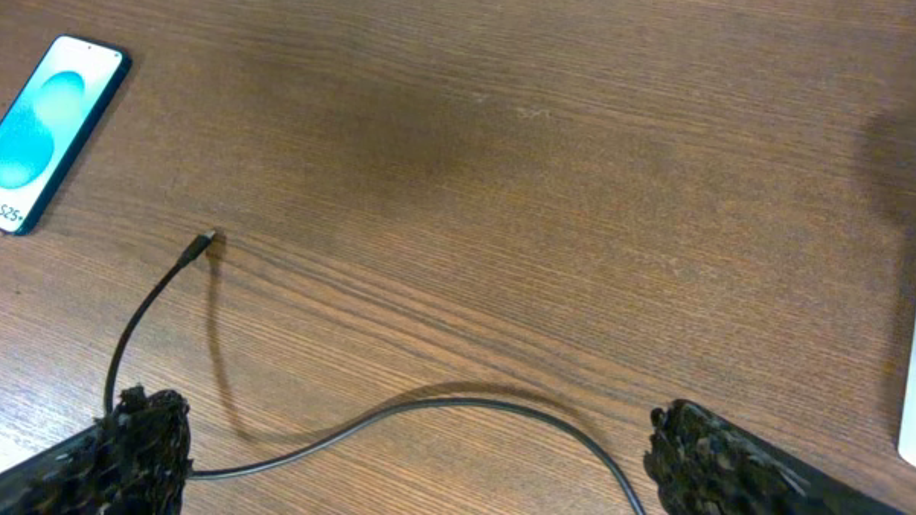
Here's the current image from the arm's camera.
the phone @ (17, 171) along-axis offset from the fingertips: 0.28 m
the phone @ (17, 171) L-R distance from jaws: 0.31 m to the left
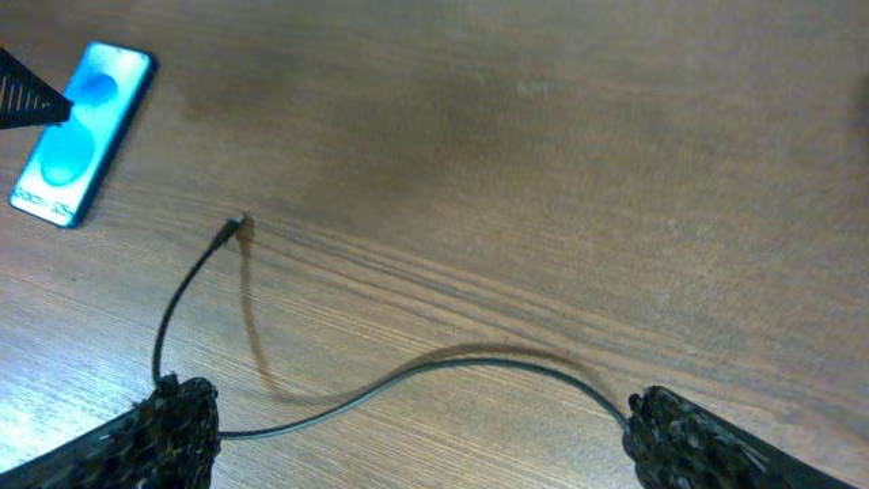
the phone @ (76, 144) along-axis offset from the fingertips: 0.29 m
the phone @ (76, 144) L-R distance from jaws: 0.29 m to the left
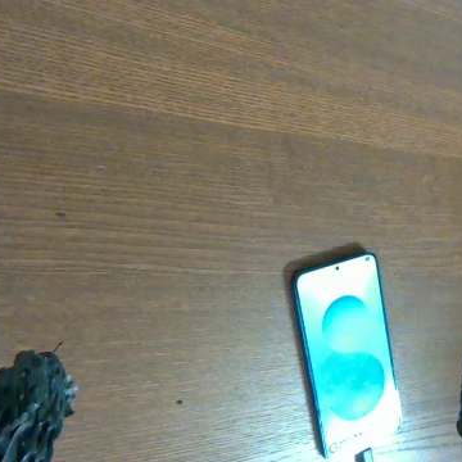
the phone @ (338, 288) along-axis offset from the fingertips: 0.20 m
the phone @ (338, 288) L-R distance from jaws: 0.05 m to the right
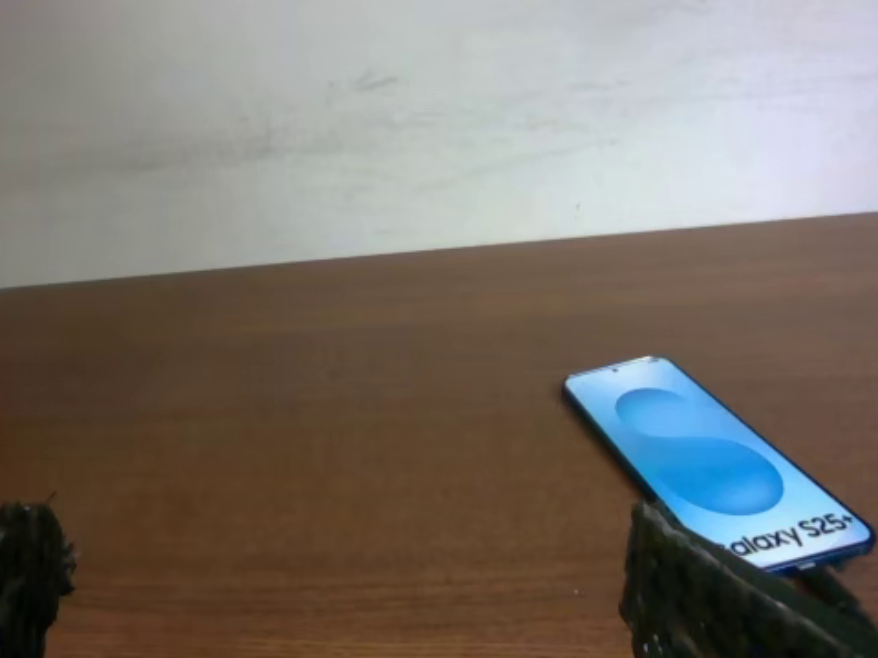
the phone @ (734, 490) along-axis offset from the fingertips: 0.16 m
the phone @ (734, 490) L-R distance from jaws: 0.19 m to the right
